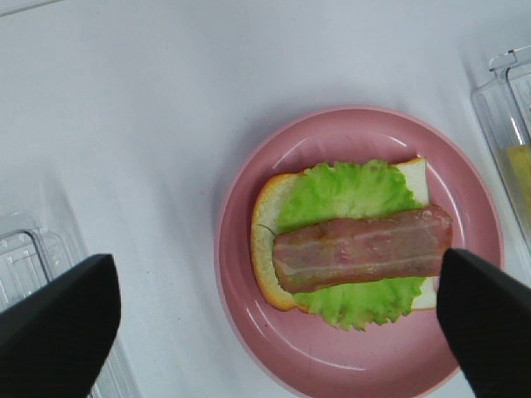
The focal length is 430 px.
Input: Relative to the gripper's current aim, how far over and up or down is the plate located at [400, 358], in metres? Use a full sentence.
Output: For the TCP to aim directly at the plate located at [400, 358], the required in-plane correction is 0.090 m right and 0.168 m down.
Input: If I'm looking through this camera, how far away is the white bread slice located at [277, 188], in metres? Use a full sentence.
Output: The distance from the camera to the white bread slice located at [277, 188] comes out to 0.300 m.
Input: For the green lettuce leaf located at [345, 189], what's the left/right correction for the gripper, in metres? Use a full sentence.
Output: The left/right gap between the gripper fingers and the green lettuce leaf located at [345, 189] measures 0.050 m right.
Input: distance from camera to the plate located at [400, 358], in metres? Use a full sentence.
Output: Relative to the camera, the plate located at [400, 358] sits at a depth of 0.315 m.
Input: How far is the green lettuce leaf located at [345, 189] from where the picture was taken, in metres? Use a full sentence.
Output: The green lettuce leaf located at [345, 189] lies at roughly 0.305 m from the camera.
